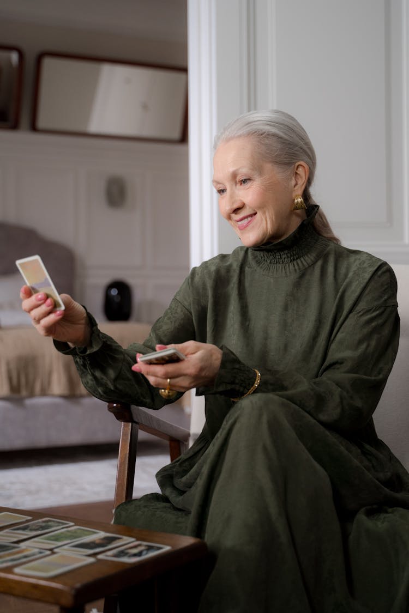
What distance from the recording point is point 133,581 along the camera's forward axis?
1.08 metres

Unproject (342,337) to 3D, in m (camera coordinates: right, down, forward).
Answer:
(0.30, 0.07, 1.61)

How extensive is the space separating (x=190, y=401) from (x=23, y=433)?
1.09 metres

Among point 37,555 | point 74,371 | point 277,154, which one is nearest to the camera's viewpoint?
point 37,555

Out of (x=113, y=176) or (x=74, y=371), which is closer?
(x=74, y=371)

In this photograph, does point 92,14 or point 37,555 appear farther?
point 92,14

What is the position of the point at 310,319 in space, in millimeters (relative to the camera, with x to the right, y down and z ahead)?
(247, 29, 1704)

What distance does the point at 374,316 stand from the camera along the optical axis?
1.61 metres

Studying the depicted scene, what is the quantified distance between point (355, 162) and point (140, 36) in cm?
504

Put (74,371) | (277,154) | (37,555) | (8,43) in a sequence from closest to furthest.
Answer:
(37,555) → (277,154) → (74,371) → (8,43)

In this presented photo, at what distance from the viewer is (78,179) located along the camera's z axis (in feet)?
22.4

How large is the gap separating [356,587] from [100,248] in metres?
5.80

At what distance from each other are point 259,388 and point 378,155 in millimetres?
1447

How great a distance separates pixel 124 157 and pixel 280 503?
615 centimetres

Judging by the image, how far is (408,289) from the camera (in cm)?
201

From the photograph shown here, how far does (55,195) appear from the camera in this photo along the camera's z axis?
6746 millimetres

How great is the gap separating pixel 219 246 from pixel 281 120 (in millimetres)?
687

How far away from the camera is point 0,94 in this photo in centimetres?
651

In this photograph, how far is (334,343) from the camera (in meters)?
1.62

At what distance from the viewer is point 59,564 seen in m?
1.08

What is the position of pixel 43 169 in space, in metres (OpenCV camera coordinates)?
(-1.48, -1.27, 6.71)

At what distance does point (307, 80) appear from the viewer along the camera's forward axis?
2553 mm

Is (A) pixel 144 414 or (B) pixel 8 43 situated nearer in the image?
(A) pixel 144 414
